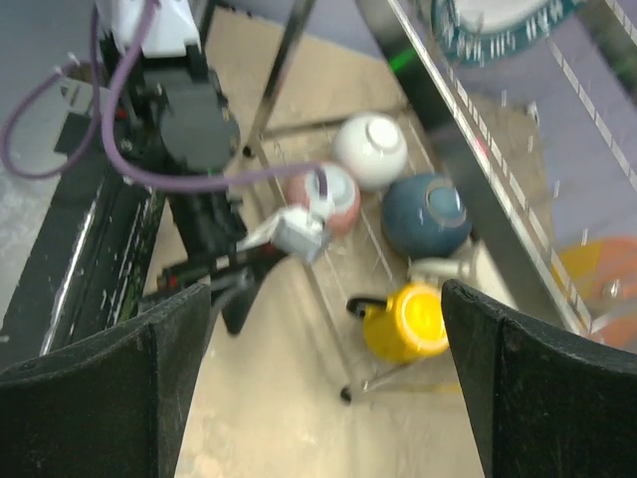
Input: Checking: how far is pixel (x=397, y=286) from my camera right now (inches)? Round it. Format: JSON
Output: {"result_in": 24}
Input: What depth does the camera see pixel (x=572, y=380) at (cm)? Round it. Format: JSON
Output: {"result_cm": 7}
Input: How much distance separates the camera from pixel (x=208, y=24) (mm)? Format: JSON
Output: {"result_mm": 659}
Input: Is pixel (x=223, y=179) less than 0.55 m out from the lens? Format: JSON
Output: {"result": true}
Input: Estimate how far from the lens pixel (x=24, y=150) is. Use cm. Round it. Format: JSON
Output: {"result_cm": 49}
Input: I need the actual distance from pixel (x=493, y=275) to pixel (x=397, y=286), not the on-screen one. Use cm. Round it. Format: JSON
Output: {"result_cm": 16}
